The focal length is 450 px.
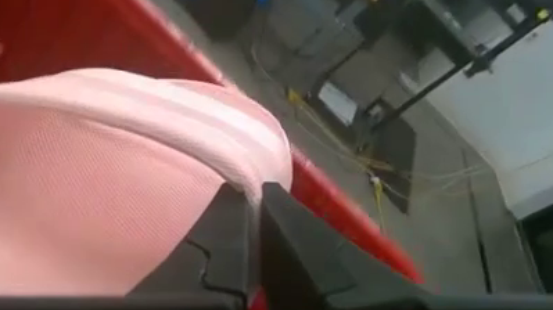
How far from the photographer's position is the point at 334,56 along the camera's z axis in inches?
129.55

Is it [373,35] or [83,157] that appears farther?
[373,35]

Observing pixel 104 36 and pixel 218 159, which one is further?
pixel 104 36

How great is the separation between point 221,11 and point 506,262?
9.594 feet

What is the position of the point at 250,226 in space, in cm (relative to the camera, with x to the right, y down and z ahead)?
(-0.6, 1.5, 9.4)

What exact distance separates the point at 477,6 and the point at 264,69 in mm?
1370

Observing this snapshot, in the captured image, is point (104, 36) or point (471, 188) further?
point (471, 188)

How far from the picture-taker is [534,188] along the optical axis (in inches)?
182.66

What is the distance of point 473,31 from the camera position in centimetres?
298.2

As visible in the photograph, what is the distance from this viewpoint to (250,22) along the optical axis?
122.01 inches

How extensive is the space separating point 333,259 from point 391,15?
3.147 metres

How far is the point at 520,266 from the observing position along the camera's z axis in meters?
3.971

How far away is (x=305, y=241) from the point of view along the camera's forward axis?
7.7 centimetres

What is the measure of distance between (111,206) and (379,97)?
11.309 ft

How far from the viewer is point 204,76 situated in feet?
1.183

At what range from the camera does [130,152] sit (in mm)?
137

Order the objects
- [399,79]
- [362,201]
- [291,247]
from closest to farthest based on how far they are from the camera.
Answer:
[291,247] → [362,201] → [399,79]

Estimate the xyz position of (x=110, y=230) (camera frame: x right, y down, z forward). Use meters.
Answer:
(-0.053, 0.024, 0.137)

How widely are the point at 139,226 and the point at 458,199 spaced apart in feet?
13.258

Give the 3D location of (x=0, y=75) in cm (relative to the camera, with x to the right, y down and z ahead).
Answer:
(-27.8, -8.0, 41.5)

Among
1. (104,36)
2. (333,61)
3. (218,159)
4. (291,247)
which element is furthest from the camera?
(333,61)

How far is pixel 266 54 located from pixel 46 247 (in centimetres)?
294.3

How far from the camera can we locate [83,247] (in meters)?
0.136
